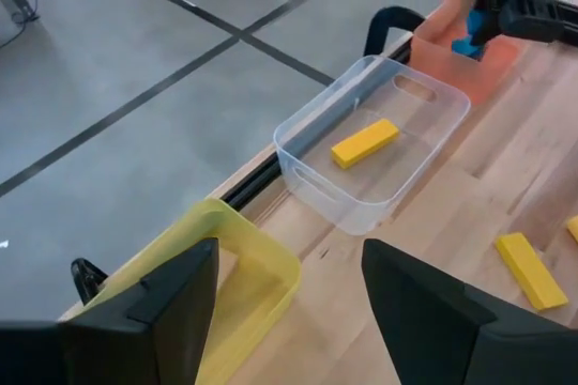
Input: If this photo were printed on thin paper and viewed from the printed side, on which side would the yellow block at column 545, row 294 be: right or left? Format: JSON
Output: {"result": "right"}
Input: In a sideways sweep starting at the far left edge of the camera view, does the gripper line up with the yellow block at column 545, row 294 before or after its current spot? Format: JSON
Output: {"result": "after"}
